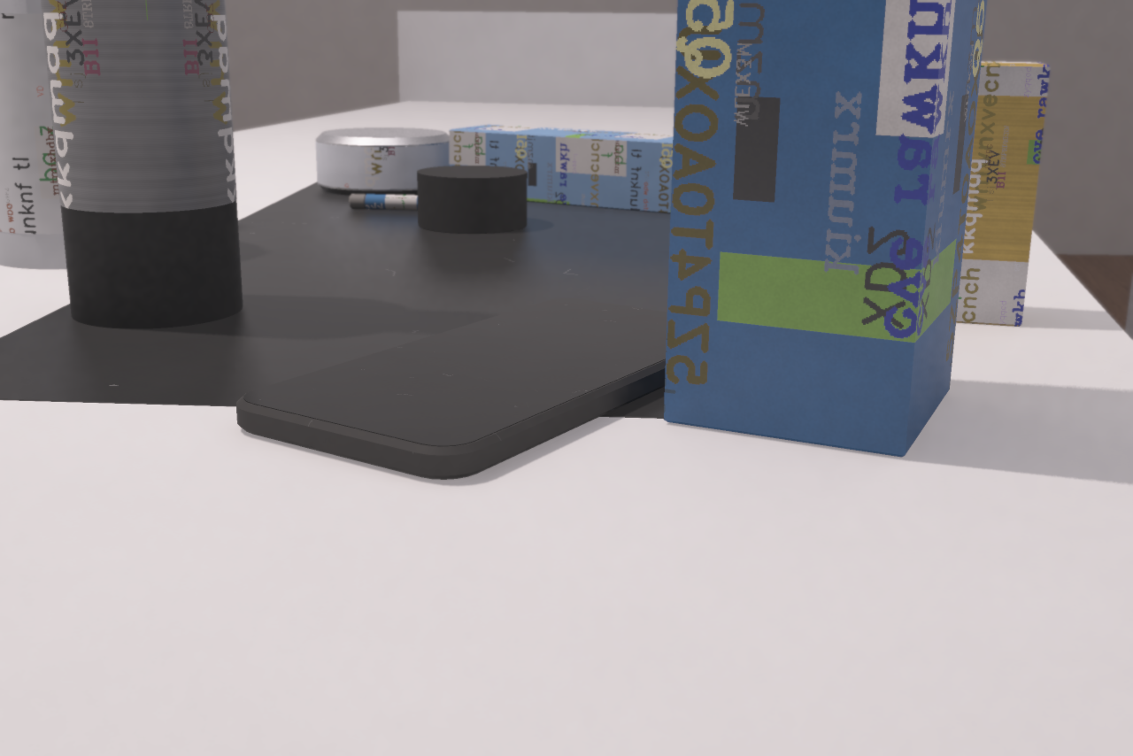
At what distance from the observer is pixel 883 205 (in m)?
0.302

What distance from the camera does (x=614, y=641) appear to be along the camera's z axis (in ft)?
0.726

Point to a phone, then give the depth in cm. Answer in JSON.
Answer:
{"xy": [470, 389], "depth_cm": 34.0}

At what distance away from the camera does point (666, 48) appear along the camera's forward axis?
1582 mm

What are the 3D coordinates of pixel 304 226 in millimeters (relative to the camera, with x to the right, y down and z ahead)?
(-135, -78, 655)

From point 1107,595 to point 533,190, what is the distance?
21.37 inches

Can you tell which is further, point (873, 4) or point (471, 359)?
point (471, 359)

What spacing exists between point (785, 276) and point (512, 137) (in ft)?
1.488

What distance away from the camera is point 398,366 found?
1.188 feet

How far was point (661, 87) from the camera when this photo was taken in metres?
1.596

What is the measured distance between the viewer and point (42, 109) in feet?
1.708

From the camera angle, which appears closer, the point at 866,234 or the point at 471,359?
the point at 866,234

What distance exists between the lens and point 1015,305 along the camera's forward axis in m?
0.454

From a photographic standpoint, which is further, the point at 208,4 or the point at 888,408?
the point at 208,4

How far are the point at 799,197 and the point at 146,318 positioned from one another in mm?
238

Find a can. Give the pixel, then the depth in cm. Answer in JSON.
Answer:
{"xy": [378, 158], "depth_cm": 75.6}

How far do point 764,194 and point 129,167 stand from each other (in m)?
0.223

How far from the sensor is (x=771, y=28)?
30.3 centimetres

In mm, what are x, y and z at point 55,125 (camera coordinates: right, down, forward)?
(-173, -85, 429)
